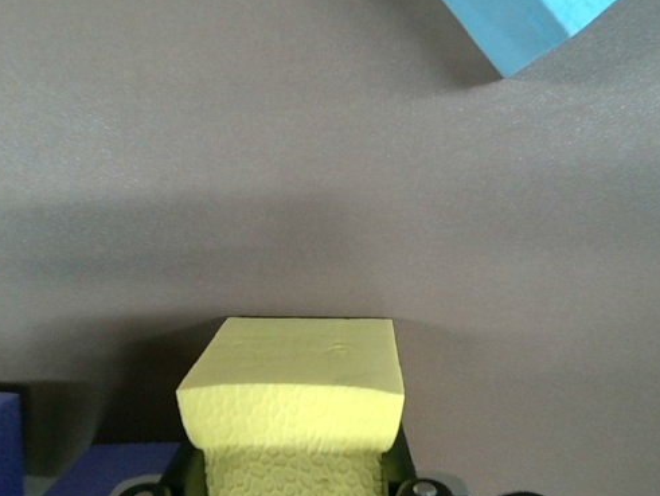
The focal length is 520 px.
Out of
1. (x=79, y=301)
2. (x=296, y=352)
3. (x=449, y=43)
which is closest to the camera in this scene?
(x=296, y=352)

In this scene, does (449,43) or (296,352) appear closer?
(296,352)

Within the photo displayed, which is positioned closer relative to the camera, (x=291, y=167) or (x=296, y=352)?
(x=296, y=352)

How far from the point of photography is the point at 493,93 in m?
0.179

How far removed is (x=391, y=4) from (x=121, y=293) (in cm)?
14.4

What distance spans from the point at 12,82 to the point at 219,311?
0.370ft

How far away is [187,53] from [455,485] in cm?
17.1

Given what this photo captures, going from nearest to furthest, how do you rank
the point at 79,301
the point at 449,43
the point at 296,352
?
the point at 296,352 → the point at 449,43 → the point at 79,301

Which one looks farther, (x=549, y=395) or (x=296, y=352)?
(x=549, y=395)

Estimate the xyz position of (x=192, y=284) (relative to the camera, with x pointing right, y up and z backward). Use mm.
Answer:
(-52, -14, -196)

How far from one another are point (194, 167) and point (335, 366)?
0.302ft

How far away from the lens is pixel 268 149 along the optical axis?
18.7 cm

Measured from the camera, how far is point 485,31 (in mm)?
162

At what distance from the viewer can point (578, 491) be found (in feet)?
0.653

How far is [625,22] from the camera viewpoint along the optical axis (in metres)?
0.173

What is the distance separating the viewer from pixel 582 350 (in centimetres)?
19.0

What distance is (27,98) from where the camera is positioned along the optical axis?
0.190 m

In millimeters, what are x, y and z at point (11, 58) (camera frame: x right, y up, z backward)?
(-116, 69, -189)

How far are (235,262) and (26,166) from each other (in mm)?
87

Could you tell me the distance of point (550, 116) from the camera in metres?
0.179

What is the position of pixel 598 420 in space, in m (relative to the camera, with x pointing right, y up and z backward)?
(0.102, -0.065, -0.194)

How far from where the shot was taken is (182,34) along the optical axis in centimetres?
18.3

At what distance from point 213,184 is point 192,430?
0.090 metres
